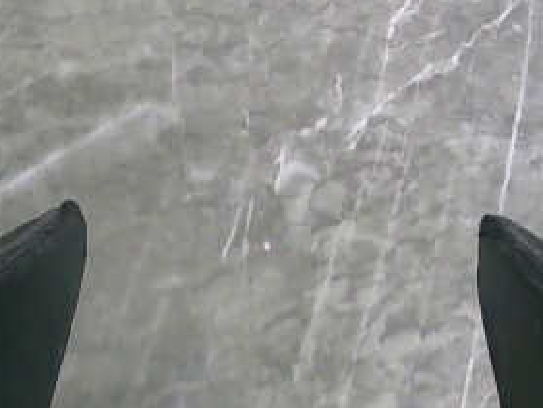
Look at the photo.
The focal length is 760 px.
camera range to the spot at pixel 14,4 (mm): 279
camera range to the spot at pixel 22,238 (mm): 128
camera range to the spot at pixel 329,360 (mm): 346
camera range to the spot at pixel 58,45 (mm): 287
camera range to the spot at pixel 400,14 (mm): 395
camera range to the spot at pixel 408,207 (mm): 383
